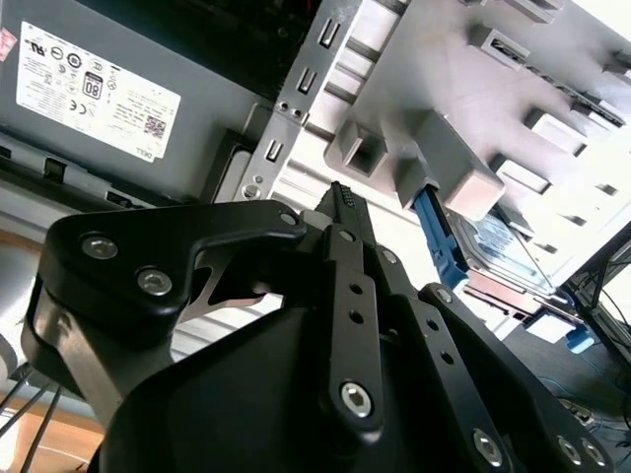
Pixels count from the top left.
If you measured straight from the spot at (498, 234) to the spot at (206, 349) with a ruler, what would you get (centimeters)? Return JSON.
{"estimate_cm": 30.3}
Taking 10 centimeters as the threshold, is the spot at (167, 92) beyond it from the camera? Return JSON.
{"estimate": true}
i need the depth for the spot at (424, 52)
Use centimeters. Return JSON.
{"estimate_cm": 31.4}
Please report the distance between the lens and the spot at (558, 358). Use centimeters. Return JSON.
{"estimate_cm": 162.3}
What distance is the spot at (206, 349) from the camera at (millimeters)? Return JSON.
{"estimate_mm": 70}
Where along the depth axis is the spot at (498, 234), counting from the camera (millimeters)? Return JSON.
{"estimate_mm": 320}
